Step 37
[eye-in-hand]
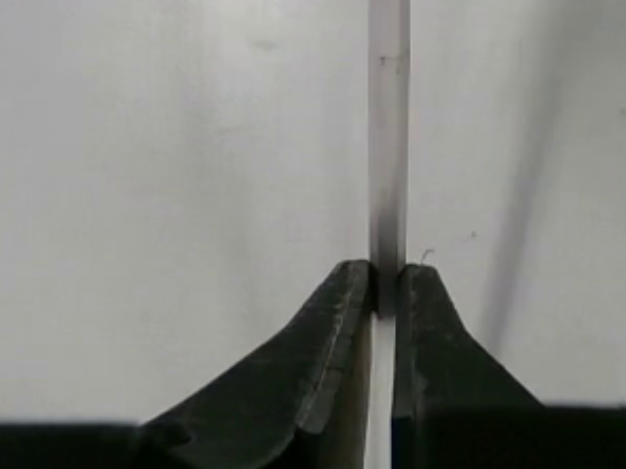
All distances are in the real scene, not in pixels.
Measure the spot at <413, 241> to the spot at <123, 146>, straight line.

9.4 centimeters

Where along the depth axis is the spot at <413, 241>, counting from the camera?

25.1 centimeters

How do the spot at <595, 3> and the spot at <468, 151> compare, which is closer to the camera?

the spot at <595, 3>

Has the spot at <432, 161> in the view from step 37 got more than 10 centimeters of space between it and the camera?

yes

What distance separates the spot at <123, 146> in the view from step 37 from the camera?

26.2 centimeters

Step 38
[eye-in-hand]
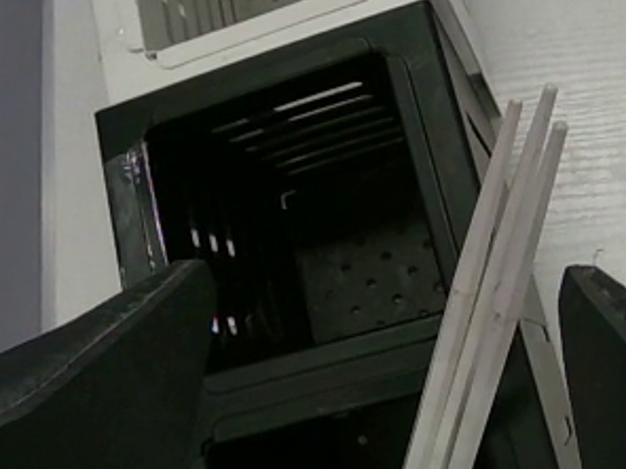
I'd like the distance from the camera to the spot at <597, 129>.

32.9 centimeters

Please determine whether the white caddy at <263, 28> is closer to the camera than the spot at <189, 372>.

no

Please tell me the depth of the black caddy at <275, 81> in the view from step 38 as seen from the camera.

23.5 centimeters

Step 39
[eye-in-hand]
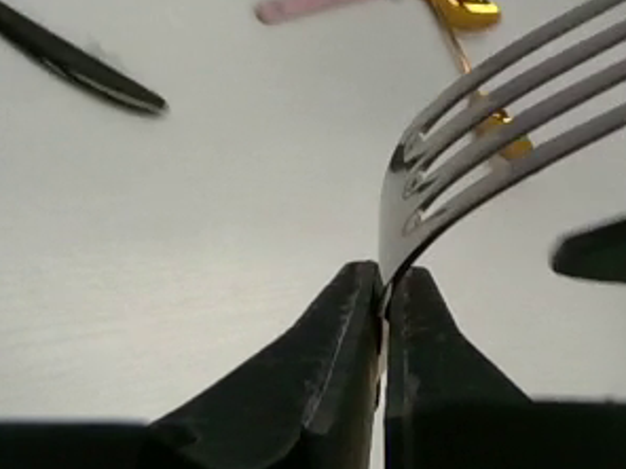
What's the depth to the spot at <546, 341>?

59.7 centimeters

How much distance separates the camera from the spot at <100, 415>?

38.8 centimeters

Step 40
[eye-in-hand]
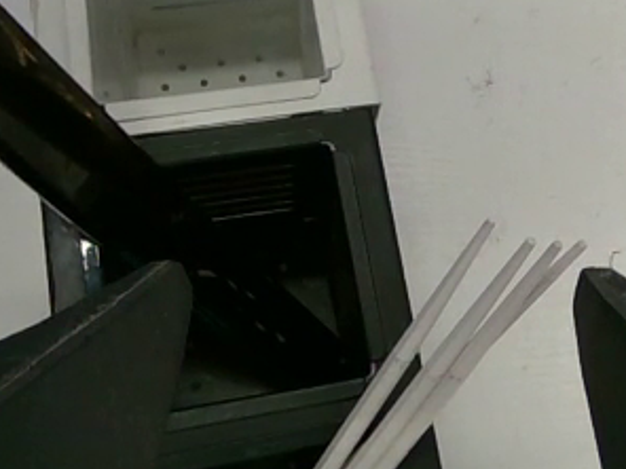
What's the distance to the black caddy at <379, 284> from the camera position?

25.9 centimeters

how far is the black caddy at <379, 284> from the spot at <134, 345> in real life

13.9 centimeters

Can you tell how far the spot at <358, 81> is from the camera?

27.2 centimeters

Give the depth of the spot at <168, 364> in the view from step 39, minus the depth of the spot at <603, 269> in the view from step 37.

17.6 centimeters

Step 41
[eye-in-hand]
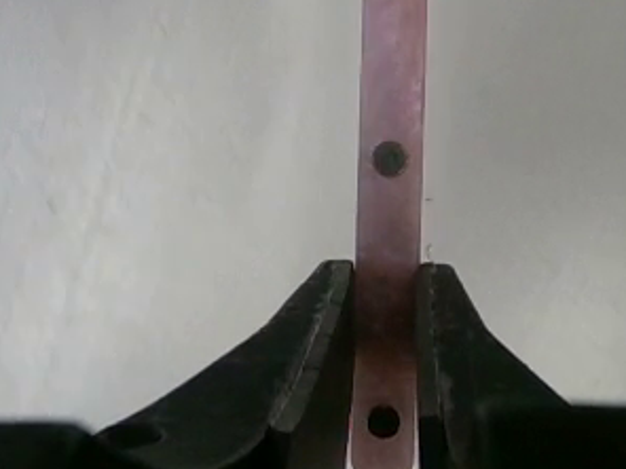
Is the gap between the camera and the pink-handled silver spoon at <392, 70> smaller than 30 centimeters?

yes

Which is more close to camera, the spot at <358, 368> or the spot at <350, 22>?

the spot at <358, 368>

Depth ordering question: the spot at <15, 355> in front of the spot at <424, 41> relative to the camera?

no

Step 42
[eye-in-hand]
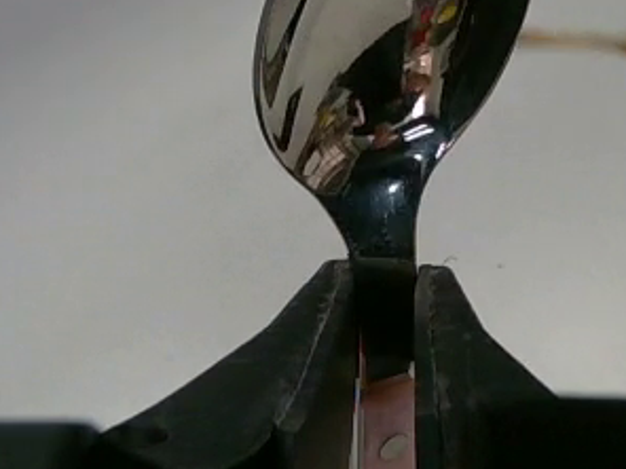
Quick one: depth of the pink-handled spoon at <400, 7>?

12.5 centimeters

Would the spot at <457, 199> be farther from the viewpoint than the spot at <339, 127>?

yes

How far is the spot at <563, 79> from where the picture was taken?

51.2 centimeters

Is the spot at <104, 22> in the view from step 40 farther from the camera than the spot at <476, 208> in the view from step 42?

no

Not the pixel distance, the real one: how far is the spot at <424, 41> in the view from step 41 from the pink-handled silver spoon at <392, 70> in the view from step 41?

0.7 centimeters

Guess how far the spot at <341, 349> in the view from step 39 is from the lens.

10.7 centimeters

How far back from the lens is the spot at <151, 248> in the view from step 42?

47.4 centimeters

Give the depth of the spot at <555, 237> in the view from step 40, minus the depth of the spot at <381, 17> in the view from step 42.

27.2 centimeters

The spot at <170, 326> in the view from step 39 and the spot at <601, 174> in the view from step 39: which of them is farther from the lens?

the spot at <601, 174> in the view from step 39

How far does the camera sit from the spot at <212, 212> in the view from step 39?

44.2 centimeters

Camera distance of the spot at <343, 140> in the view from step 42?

13.3 centimeters

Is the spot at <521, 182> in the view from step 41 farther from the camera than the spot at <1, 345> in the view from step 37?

no

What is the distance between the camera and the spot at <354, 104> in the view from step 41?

22.4 centimeters

